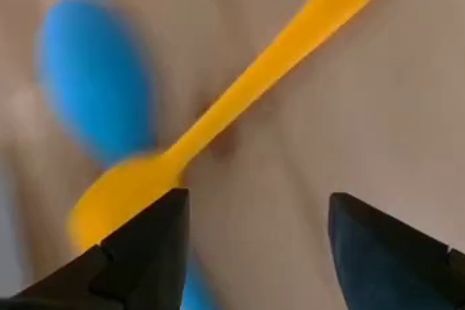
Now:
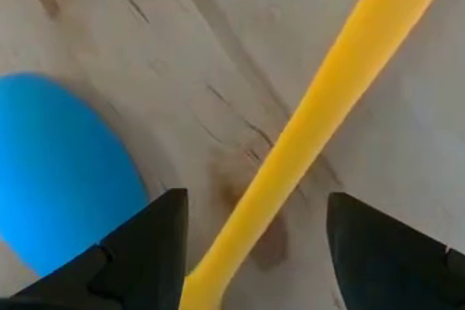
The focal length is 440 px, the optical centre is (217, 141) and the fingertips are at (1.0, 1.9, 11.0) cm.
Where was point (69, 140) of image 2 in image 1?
[106, 49]
